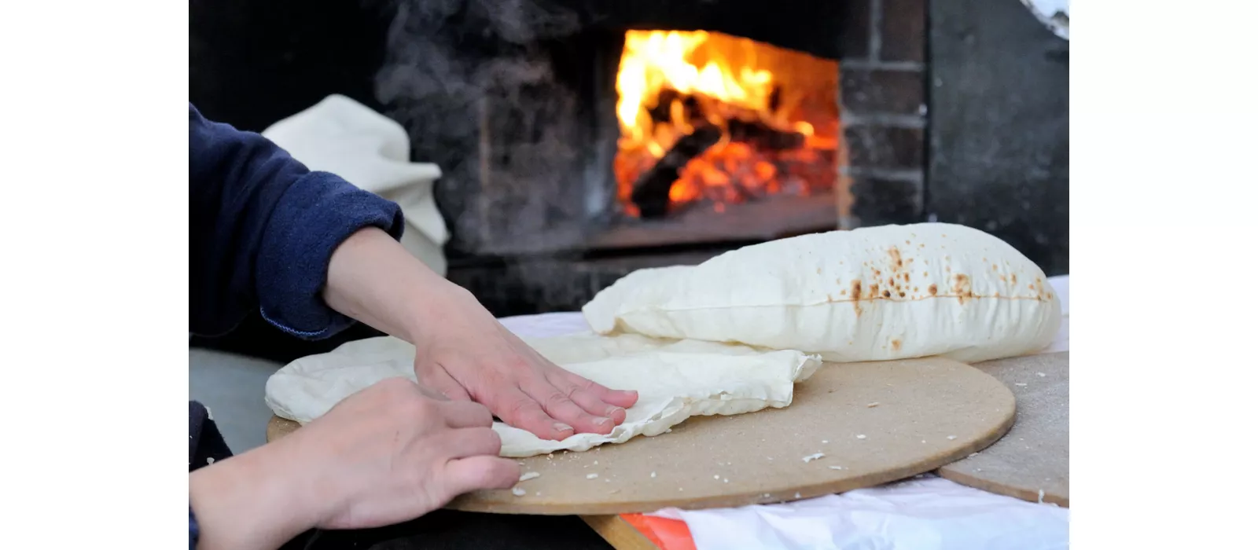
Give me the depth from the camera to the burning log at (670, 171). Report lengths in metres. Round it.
2.6 metres
